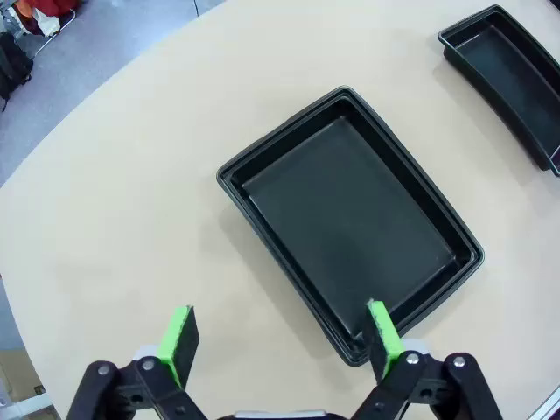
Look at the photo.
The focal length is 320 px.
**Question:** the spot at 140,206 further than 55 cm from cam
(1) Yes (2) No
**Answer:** (2)

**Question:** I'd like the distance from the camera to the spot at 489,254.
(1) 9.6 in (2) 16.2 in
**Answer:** (1)

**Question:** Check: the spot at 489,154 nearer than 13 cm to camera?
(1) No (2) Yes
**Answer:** (1)

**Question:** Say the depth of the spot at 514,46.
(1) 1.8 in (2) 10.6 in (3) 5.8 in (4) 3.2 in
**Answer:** (2)

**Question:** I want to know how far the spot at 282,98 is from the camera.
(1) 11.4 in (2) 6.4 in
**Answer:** (1)

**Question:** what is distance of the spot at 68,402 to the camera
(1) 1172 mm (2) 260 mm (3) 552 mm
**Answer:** (2)

